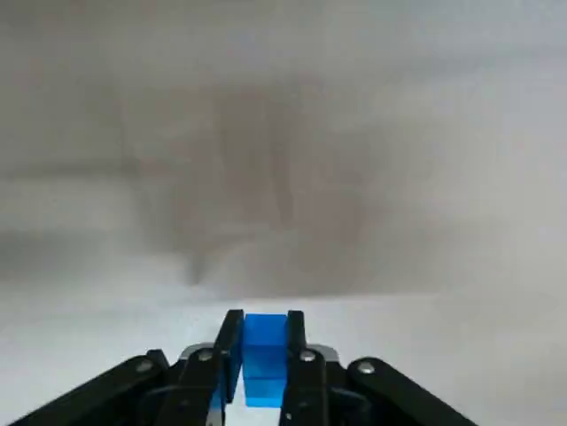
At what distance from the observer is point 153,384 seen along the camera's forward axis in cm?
10.1

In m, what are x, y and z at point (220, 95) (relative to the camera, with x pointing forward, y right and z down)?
(0.166, -0.031, -0.059)

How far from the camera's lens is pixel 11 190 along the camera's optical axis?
18.2cm

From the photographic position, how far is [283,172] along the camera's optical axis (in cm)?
18.0

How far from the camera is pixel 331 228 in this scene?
0.632ft

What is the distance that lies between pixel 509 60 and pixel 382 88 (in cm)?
6.1

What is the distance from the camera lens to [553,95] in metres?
0.168

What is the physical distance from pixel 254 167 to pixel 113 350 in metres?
0.155

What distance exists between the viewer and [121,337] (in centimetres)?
21.9

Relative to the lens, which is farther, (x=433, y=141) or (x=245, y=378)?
(x=433, y=141)

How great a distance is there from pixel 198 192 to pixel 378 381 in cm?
12.9

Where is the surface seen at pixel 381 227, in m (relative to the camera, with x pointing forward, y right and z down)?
(0.193, 0.054, 0.005)

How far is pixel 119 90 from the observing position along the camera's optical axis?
164 millimetres

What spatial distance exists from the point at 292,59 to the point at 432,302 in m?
0.162

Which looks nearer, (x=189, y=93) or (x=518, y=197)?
(x=189, y=93)

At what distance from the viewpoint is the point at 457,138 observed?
0.574 ft

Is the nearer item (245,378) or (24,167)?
(245,378)
